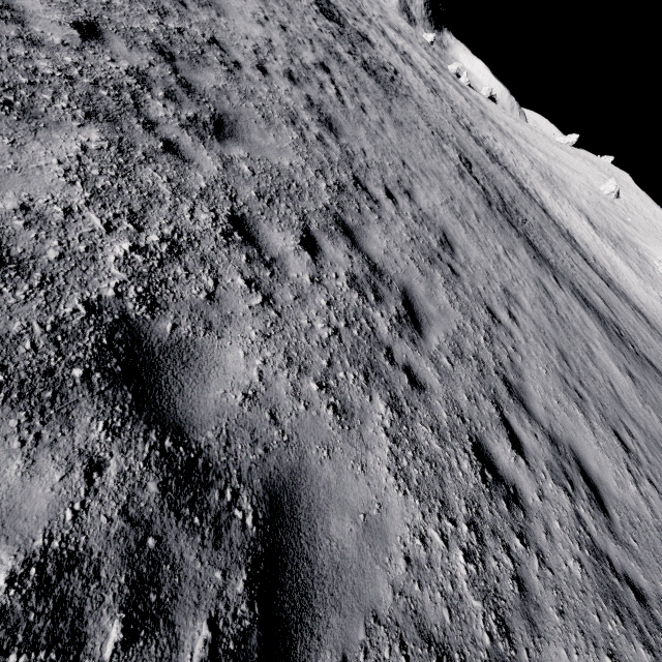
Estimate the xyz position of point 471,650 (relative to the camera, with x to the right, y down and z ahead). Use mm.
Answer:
(1094, 2491, 2584)

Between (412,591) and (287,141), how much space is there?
22.4 ft

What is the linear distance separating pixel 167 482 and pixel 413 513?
7.05 feet

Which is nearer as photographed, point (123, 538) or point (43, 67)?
point (123, 538)

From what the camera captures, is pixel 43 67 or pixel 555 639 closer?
pixel 555 639

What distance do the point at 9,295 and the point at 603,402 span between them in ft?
36.2

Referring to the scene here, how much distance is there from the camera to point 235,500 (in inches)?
86.8

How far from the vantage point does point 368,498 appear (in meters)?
2.84

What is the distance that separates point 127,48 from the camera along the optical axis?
4.82 m

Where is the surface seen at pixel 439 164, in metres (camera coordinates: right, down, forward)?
(4.35, -6.68, 13.31)

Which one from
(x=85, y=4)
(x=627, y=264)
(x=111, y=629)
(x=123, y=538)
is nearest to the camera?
(x=111, y=629)

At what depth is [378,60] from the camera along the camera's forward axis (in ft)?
68.3

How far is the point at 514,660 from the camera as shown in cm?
276

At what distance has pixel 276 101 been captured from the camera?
7039mm

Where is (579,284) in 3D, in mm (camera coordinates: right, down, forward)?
(12636, -2338, 16812)

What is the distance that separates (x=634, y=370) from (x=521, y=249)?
20.6ft

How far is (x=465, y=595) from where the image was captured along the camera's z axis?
2.85m

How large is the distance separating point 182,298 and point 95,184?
1.40m

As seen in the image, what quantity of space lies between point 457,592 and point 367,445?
1391mm

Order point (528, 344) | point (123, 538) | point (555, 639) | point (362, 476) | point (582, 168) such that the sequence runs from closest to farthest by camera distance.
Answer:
1. point (123, 538)
2. point (362, 476)
3. point (555, 639)
4. point (528, 344)
5. point (582, 168)

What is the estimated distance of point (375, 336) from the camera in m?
4.29

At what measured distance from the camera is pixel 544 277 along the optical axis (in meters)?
12.8

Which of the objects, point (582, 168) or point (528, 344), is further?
point (582, 168)
